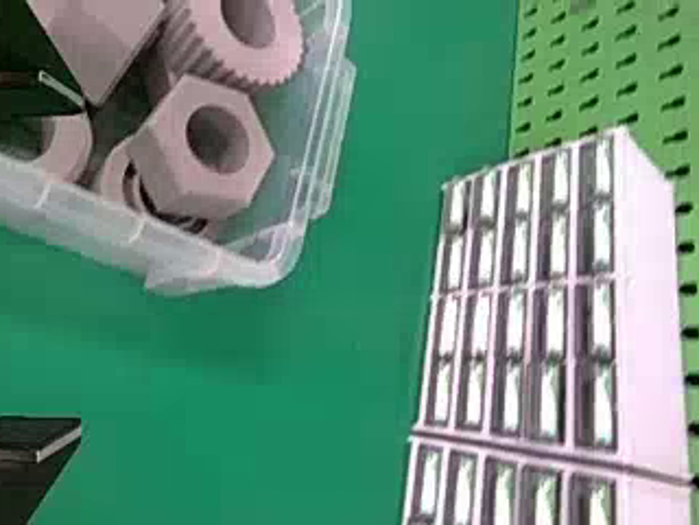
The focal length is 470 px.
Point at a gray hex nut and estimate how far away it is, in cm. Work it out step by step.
Position in the image: (217, 184)
Opposite edges: (160, 210), (247, 99)
Span in pixels = √((247 - 160)² + (210 - 99)²) = 141 px
Physical span ≈ 10.4 cm
Distance = focal length · physical span / span in pixels = 470 · 10.4 / 141 = 34.7 cm
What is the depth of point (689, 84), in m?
0.588
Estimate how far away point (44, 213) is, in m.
0.230
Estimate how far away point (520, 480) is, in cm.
42.9
